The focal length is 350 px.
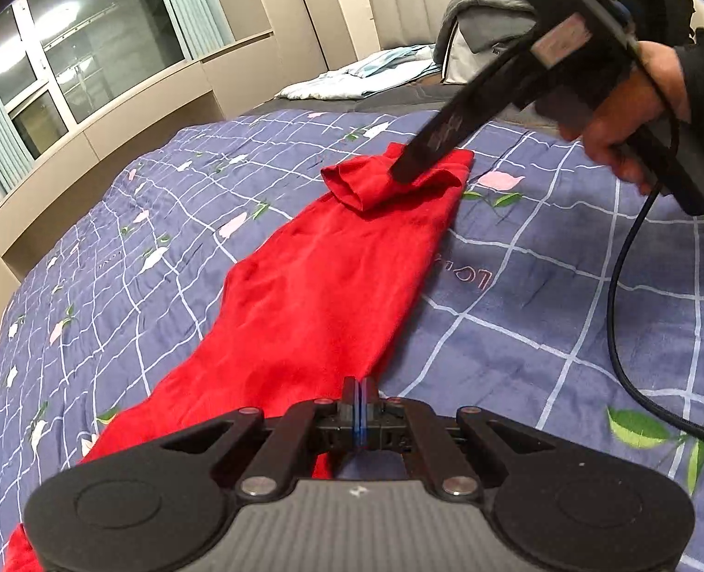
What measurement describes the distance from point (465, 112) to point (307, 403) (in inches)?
5.30

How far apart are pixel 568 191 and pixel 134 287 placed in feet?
1.60

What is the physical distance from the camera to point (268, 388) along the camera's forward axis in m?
0.18

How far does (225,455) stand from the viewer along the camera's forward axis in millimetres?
67

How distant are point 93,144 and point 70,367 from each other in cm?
139.7

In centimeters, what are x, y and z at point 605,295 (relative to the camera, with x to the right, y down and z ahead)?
(14.9, 0.3, 16.1)

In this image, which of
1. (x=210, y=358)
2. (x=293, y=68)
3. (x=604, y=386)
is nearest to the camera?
(x=604, y=386)

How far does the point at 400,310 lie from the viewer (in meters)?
0.19

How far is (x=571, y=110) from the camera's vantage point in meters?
0.13

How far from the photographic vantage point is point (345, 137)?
0.47 metres

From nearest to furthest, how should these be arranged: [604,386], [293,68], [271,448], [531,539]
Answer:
1. [531,539]
2. [271,448]
3. [604,386]
4. [293,68]

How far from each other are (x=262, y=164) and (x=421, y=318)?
1.310 ft

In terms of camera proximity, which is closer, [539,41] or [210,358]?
[539,41]

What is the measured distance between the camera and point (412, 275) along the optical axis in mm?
208

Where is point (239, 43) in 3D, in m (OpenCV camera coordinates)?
(-0.601, -1.294, 1.414)

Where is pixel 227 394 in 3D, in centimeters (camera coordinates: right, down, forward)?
(-7.4, 6.4, 18.7)

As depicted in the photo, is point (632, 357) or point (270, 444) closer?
point (270, 444)

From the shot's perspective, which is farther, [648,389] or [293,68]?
[293,68]

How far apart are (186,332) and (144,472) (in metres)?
0.25

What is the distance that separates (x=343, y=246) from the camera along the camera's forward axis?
0.25 meters

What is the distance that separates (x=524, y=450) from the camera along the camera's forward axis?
0.234 feet

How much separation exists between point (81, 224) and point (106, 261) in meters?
0.56

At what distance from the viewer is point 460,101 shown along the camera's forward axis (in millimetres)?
130
